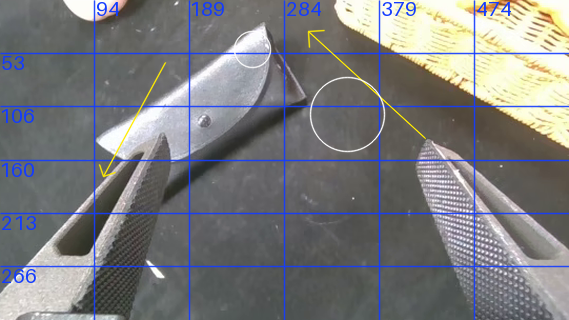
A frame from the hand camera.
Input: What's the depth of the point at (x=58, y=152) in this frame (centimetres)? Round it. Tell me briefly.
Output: About 32cm from the camera.
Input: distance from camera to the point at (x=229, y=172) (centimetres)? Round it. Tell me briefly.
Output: Close to 28cm.
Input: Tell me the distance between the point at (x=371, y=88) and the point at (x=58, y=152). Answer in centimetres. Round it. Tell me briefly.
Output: About 30cm apart.
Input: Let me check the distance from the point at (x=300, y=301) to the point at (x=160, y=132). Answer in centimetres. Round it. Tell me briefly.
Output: Looks like 17cm.
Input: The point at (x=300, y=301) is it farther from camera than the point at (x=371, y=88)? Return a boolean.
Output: False
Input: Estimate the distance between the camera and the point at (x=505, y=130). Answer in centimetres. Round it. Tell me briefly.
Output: Depth: 26cm.
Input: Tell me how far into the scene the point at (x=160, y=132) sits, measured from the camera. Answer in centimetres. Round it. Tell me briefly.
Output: 27cm from the camera.
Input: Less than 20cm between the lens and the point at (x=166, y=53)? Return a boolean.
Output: False
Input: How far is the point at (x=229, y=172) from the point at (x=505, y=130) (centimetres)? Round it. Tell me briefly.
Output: Straight line: 21cm.
